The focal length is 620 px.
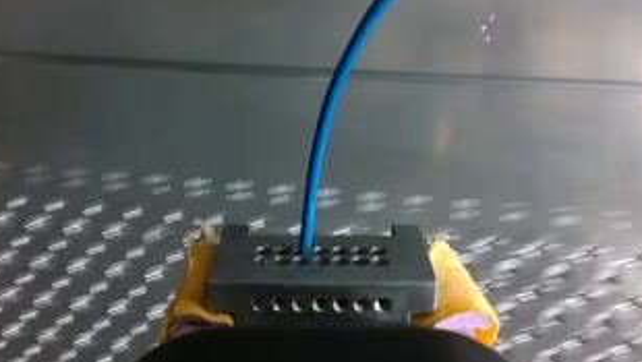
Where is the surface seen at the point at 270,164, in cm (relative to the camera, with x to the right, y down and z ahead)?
(-2.2, -0.7, 27.4)

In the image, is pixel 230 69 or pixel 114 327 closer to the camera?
pixel 230 69

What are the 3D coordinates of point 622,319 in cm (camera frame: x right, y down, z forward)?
(12.7, 5.8, 26.6)

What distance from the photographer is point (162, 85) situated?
0.898 feet

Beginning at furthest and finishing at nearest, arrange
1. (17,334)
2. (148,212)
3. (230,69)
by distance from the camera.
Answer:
(17,334) → (148,212) → (230,69)

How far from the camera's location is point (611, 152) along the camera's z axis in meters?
0.25

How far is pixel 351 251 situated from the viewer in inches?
4.69

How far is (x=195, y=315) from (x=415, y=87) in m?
0.17

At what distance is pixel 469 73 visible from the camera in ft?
0.83

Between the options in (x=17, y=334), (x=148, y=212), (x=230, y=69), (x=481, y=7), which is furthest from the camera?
(x=17, y=334)

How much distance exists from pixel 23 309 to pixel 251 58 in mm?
175

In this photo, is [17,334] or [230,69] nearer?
[230,69]

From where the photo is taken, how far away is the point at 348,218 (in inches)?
10.81

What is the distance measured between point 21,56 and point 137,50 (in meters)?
0.06

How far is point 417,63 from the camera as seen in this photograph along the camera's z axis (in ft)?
0.83

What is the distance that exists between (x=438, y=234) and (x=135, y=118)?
144 millimetres

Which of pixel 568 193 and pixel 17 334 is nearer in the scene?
pixel 568 193

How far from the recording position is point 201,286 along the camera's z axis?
0.12m

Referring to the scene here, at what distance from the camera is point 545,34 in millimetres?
244

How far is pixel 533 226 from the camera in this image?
0.26m

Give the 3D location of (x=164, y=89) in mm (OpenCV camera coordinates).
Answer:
(-69, -40, 274)

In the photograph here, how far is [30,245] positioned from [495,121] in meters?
0.23

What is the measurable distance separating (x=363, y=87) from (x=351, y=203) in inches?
2.00
